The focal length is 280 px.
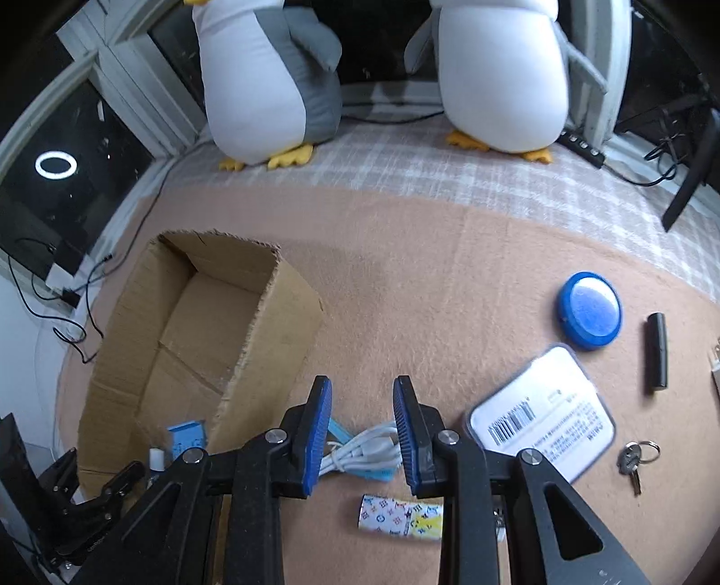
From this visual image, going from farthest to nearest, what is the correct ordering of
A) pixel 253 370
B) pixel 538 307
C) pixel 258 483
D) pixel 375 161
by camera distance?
pixel 375 161 > pixel 538 307 > pixel 253 370 > pixel 258 483

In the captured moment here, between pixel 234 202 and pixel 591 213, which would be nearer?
pixel 591 213

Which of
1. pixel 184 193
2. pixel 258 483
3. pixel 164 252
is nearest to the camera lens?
pixel 258 483

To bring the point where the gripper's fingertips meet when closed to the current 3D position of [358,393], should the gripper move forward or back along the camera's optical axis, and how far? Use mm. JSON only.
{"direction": "forward", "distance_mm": 31}

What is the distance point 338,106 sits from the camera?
25.0 cm

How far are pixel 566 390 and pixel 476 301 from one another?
3.11 inches

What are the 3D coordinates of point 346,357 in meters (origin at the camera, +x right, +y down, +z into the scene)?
(-0.009, 0.028, 0.171)

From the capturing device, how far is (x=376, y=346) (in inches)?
6.65

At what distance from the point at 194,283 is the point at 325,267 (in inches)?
5.32

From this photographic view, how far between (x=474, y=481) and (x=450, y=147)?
0.895 ft

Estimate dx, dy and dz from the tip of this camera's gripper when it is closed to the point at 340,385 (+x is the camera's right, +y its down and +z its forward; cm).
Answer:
(-1.3, 0.8, 3.5)

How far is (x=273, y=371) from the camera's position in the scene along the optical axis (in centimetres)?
13.9

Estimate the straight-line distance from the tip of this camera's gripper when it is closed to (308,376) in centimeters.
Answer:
5.5

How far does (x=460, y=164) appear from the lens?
0.707 feet

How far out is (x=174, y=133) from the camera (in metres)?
0.397

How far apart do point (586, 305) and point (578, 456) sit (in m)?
0.089

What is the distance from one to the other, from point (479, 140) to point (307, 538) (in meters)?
0.341

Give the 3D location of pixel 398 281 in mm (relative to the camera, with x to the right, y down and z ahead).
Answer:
(25, -20, 182)

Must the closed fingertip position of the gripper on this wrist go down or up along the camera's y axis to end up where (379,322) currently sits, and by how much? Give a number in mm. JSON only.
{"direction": "up", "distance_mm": 30}

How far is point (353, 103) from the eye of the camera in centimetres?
29.9

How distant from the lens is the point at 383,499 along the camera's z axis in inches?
4.91

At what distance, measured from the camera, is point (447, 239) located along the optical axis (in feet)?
0.610

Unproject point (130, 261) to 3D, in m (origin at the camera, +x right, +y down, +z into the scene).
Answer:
(-0.358, -0.078, 0.315)

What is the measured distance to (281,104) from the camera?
0.219m

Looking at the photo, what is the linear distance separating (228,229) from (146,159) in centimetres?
46.1

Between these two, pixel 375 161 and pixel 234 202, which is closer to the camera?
pixel 375 161

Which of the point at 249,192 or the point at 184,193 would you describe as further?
the point at 184,193
